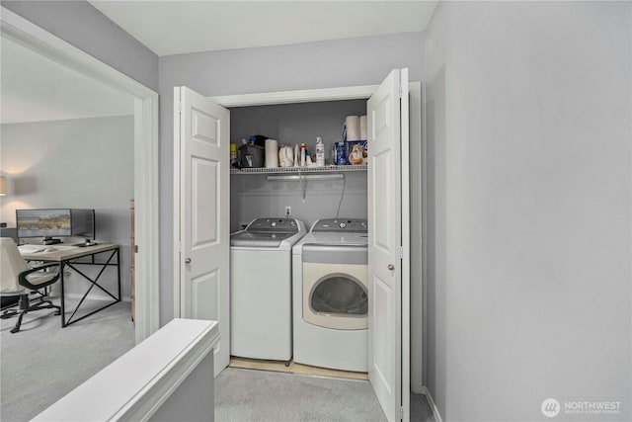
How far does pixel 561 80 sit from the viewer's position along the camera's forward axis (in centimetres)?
66

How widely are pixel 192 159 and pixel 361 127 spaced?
1.37 meters

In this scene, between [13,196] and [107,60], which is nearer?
[107,60]

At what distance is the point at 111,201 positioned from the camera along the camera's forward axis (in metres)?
3.89

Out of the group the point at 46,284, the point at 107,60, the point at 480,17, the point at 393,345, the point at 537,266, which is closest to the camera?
the point at 537,266

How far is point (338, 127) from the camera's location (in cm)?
283

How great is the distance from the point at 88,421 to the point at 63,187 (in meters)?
4.87

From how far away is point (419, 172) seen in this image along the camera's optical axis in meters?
1.87

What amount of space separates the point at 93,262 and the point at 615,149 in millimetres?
4980

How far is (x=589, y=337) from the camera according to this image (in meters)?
0.60

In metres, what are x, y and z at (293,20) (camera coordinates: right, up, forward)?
(-0.14, 1.24, 1.81)

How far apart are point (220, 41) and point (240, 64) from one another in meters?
0.20

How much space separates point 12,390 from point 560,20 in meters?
3.49

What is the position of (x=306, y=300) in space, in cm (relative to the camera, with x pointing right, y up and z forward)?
(-7, -69, 213)

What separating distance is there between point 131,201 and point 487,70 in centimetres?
341

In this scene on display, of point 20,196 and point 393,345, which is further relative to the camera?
point 20,196

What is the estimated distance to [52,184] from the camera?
159 inches

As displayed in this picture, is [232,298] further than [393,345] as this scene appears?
Yes

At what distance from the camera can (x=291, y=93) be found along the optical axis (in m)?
2.04

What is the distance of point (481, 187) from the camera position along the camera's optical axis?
1.07m

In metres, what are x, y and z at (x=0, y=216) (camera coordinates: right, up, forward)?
(-4.83, -0.09, 4.24)

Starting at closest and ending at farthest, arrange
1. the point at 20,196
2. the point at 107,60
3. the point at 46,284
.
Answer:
the point at 107,60, the point at 46,284, the point at 20,196

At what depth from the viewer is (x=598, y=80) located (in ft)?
1.86
